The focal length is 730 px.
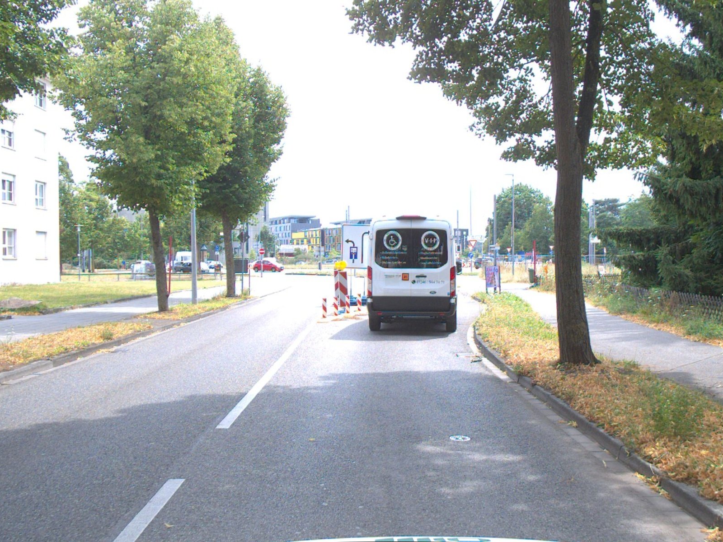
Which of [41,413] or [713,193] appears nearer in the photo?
[41,413]

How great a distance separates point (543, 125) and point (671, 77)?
7.98ft

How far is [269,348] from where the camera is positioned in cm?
1324

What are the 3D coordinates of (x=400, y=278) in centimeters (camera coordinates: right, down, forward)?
(81, 16, 1527)

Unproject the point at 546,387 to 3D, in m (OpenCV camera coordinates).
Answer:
(2.19, 1.32, 8.59)

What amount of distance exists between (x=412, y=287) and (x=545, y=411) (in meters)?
7.75

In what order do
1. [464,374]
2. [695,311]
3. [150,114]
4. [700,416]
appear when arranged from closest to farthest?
[700,416] < [464,374] < [695,311] < [150,114]

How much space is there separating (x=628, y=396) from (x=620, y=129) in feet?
17.0

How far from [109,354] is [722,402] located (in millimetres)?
9956

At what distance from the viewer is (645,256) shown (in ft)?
70.8

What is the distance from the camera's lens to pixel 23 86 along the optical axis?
10.3 metres

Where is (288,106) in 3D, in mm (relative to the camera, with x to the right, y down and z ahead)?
(-3063, -6599, 30867)

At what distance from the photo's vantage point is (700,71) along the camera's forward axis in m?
8.65

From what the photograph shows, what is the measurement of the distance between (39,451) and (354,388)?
12.5 feet

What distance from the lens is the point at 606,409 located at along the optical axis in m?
6.90

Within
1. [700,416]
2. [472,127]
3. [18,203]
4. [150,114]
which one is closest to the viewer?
[700,416]

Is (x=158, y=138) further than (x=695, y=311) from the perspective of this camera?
Yes

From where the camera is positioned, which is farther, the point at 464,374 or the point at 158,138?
the point at 158,138

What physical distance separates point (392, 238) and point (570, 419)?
28.0 feet

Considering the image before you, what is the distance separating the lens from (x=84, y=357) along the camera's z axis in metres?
12.7

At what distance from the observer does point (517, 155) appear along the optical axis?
37.5 ft

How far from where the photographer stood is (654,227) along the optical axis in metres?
22.2

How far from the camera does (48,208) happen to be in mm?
42971
